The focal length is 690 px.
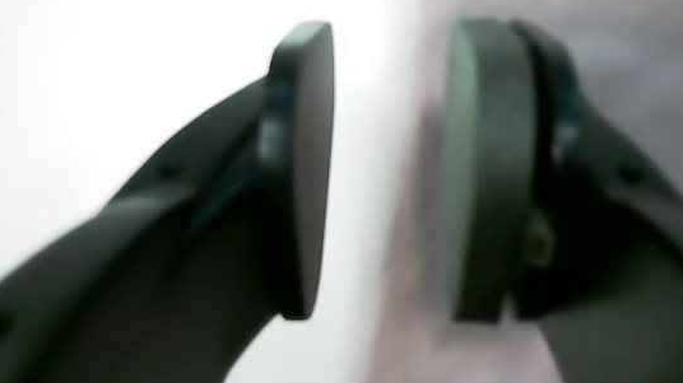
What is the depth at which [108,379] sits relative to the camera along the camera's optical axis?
71mm

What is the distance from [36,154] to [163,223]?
151 millimetres

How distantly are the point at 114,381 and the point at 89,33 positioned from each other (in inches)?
5.98

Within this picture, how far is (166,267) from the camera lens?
0.078 m

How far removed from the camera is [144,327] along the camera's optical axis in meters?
0.076

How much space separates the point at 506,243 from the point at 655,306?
2.3cm

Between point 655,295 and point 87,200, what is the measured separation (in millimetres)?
177

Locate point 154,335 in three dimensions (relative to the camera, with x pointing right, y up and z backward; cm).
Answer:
(-1.9, -1.5, -7.8)

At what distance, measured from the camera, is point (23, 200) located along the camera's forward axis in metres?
0.217

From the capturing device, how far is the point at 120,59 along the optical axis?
0.201 m

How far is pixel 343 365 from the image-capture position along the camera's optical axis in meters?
0.219

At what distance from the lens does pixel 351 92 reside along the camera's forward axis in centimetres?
19.3

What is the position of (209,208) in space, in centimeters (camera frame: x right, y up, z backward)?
(-1.5, -0.2, -8.5)

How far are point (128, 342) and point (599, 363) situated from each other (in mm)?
55

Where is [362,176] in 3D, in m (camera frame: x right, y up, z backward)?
(0.007, 0.005, -0.201)

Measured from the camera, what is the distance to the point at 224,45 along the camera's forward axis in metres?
0.194

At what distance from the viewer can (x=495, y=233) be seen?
9.2 centimetres
